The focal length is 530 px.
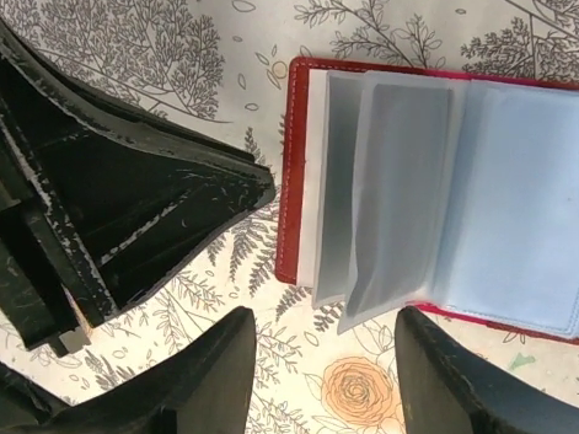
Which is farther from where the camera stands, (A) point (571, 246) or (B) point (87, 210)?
(A) point (571, 246)

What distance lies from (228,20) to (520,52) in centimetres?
12.7

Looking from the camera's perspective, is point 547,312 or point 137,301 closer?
point 137,301

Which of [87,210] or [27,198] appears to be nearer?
[27,198]

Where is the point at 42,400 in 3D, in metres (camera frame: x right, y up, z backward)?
(-0.159, -0.118, -0.345)

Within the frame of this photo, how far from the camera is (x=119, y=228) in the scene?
17.8cm

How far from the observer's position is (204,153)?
19.1 cm

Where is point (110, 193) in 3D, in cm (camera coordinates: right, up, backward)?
(-5.7, 0.7, -17.5)

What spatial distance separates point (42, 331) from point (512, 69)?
19.1cm

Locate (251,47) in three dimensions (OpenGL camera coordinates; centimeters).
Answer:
(-1.7, 7.6, -24.5)

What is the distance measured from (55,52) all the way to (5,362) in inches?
7.92

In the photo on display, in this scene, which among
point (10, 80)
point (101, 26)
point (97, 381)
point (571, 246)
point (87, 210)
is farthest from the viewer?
point (97, 381)

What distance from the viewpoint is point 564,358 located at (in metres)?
0.22

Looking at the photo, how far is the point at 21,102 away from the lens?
140 millimetres

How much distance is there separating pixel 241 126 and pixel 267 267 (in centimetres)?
6.9

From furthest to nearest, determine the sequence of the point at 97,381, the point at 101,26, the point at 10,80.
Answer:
the point at 97,381 > the point at 101,26 > the point at 10,80

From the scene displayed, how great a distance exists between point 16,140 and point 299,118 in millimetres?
127

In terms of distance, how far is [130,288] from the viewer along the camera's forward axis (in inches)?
7.26

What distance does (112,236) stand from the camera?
17.6 centimetres

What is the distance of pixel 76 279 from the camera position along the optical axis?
16.5 centimetres

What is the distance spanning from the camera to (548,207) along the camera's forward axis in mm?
208

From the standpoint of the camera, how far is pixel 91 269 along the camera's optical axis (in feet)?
0.55

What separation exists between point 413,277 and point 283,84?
10.3 cm
